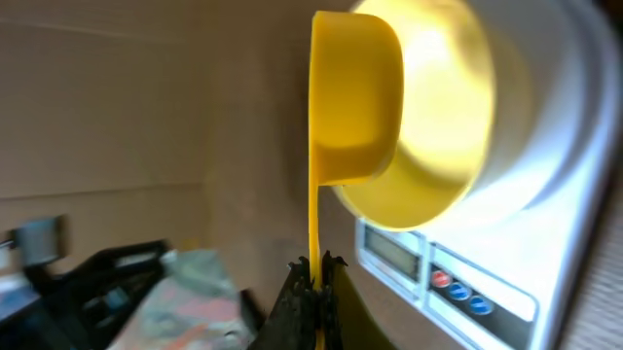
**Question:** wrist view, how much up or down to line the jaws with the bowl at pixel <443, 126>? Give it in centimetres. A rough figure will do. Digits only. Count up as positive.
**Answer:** +2

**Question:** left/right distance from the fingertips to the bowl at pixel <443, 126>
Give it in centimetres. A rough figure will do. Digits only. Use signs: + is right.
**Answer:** +7

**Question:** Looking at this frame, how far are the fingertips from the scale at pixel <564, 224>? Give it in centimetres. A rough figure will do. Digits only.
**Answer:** 13

